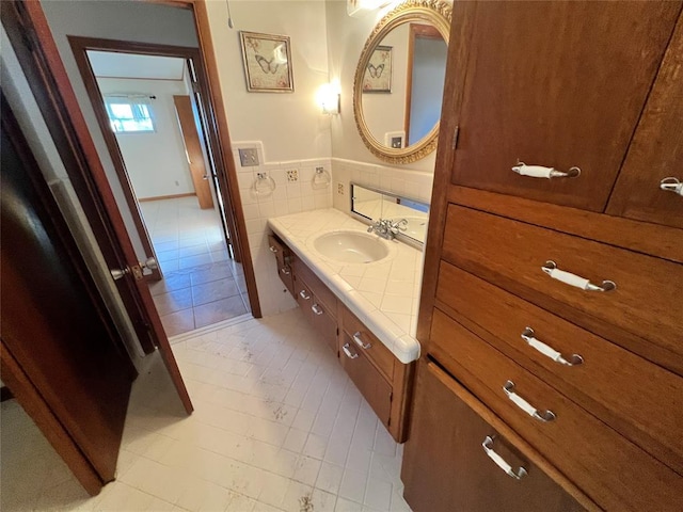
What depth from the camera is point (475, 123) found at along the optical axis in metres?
0.50

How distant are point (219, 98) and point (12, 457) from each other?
2046 millimetres

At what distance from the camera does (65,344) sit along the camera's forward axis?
1.13m

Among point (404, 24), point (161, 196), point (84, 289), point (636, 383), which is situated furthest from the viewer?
point (161, 196)

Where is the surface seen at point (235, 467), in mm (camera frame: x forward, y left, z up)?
(1249, 475, -948)

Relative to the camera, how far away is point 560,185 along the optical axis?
41cm

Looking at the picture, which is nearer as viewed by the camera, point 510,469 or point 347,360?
point 510,469

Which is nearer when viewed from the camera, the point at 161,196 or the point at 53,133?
the point at 53,133

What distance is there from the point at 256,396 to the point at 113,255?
3.47 ft

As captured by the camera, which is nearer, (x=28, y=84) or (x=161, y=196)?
(x=28, y=84)

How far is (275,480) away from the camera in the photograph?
120cm

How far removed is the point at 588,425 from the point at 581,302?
22 cm

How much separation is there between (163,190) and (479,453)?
701 cm

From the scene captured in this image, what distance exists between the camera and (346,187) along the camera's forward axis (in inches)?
73.1

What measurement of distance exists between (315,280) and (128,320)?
1.26 metres

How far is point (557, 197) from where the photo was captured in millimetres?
421

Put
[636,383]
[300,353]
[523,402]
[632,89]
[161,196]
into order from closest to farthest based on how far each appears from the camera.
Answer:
[632,89] → [636,383] → [523,402] → [300,353] → [161,196]

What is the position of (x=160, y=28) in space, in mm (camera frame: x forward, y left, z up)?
(2227, 1443, 1817)

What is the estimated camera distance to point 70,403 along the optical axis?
1.08 meters

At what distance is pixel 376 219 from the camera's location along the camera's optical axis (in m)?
1.61

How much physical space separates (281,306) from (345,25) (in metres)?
1.89

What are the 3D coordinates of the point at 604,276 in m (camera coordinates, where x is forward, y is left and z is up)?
(0.40, -0.37, -0.03)

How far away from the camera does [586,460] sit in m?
0.49
